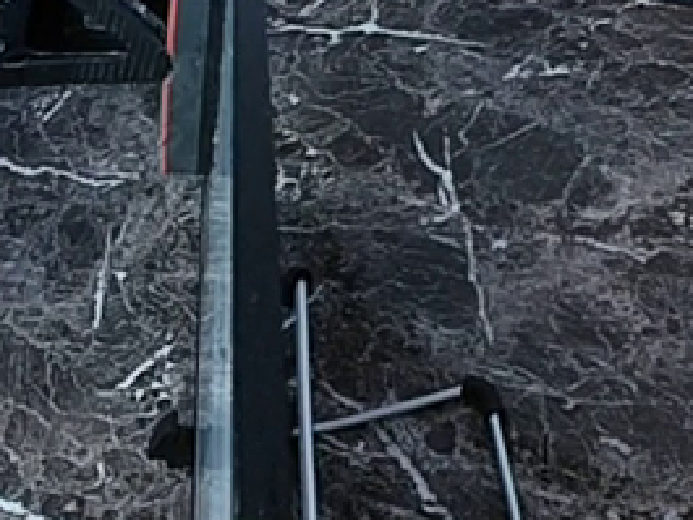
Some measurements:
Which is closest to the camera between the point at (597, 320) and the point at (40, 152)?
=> Of the point at (597, 320) and the point at (40, 152), the camera is closer to the point at (597, 320).
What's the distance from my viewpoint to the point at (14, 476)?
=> In this image, the depth of the point at (14, 476) is roughly 472 millimetres.
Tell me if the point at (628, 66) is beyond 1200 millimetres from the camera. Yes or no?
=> no
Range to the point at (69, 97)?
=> The point at (69, 97) lies at roughly 724 millimetres from the camera.
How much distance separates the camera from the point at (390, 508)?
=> The point at (390, 508) sits 397 millimetres from the camera.
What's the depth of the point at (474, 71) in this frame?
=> The camera sees the point at (474, 71) at a depth of 575 millimetres.
